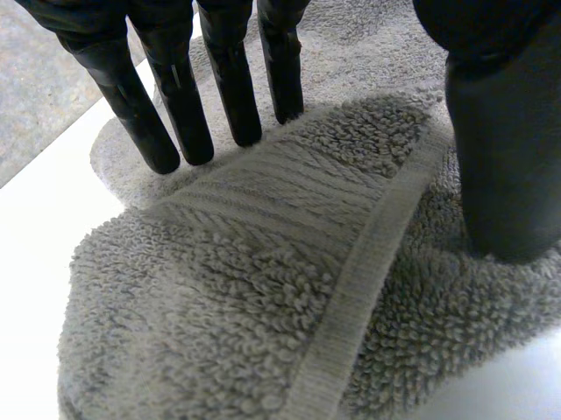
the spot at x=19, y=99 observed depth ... 50 cm.
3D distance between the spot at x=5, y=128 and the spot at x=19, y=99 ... 5 cm.
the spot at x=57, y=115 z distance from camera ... 53 cm.
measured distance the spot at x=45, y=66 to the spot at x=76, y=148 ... 16 cm.
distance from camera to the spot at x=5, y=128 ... 50 cm.
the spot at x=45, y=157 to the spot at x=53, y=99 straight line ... 10 cm.
